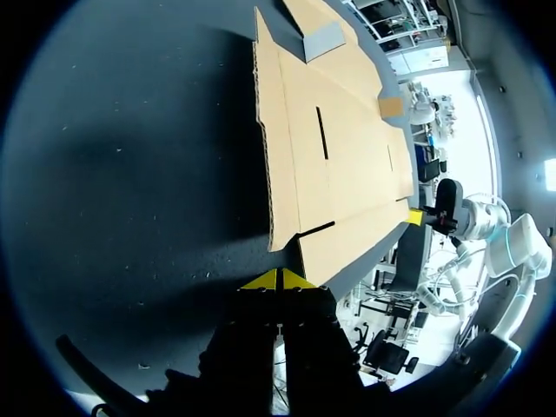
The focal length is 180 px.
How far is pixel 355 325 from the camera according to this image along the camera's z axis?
6.629 ft

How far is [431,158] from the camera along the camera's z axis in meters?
2.927

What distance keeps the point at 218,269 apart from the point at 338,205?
0.094 meters

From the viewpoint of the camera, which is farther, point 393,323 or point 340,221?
point 393,323

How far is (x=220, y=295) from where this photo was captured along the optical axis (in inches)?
3.20

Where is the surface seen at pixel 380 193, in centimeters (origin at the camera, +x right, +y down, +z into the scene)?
(12.5, -1.3, 20.3)

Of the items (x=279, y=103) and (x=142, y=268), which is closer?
(x=142, y=268)

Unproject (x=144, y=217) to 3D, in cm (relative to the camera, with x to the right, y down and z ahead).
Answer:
(-5.5, 0.6, 6.0)

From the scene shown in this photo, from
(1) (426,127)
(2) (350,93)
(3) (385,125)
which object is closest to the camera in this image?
(2) (350,93)

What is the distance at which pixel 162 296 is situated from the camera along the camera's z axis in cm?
6.2

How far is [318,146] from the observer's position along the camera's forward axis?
123 millimetres

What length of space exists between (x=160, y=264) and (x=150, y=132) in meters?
0.057

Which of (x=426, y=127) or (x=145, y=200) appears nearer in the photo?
(x=145, y=200)

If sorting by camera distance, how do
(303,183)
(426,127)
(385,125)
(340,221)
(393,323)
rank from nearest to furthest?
(303,183) → (340,221) → (385,125) → (426,127) → (393,323)

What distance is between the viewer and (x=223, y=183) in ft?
0.276

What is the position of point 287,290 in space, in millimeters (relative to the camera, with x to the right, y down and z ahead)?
(3, 41, 79)

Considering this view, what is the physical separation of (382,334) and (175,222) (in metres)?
2.949

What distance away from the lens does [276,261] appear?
104 mm

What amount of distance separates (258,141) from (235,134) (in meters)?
0.014

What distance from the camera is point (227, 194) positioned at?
85mm

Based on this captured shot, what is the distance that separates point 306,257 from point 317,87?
135mm

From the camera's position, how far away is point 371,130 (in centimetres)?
20.2

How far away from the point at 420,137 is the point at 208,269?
180.57 inches
